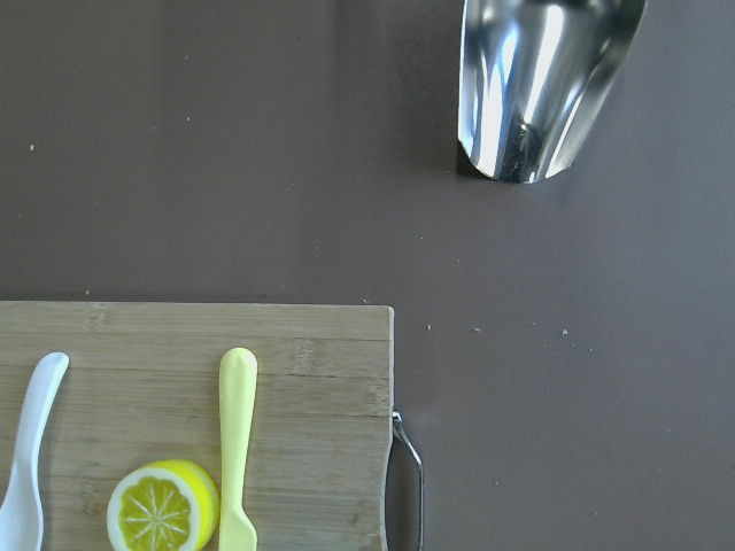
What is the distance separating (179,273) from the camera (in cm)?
34.9

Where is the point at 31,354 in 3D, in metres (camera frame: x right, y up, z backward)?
(-0.215, -0.051, -0.338)

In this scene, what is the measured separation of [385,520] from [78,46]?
1.234 feet

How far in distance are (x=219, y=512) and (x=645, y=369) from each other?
0.26 meters

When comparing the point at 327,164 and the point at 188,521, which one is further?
the point at 327,164

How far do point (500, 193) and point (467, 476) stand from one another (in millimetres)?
174

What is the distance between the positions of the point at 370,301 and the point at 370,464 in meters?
0.10

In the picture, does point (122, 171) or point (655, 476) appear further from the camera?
point (122, 171)

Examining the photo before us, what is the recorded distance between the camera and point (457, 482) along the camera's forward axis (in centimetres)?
32.0

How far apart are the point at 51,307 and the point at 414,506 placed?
260mm

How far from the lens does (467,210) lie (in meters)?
0.33

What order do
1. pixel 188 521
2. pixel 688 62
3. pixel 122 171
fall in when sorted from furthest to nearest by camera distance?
pixel 122 171
pixel 688 62
pixel 188 521

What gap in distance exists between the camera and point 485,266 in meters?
0.33

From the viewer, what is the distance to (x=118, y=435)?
32.7 cm

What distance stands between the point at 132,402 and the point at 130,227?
11.4cm

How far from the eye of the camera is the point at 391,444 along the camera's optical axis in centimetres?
31.2

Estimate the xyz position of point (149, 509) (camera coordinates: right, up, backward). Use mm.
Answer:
(-125, -134, -302)

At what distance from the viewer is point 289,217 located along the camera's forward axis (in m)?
0.34

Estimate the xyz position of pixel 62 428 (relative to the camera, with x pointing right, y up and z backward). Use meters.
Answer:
(-0.192, -0.097, -0.332)

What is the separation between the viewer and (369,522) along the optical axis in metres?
0.31

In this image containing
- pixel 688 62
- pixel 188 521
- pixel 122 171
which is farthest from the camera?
pixel 122 171

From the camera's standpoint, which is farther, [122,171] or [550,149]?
[122,171]

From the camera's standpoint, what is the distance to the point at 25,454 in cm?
31.6
